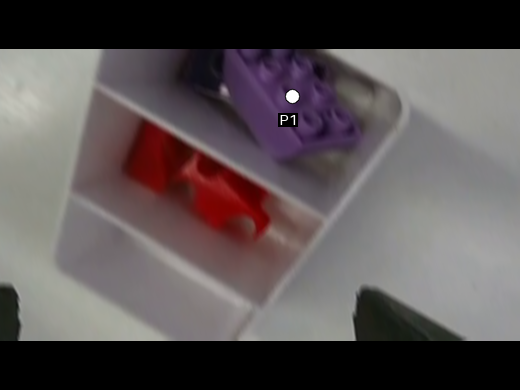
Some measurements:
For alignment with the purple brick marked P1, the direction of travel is right.
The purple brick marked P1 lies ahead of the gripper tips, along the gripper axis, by 11.1 centimeters.
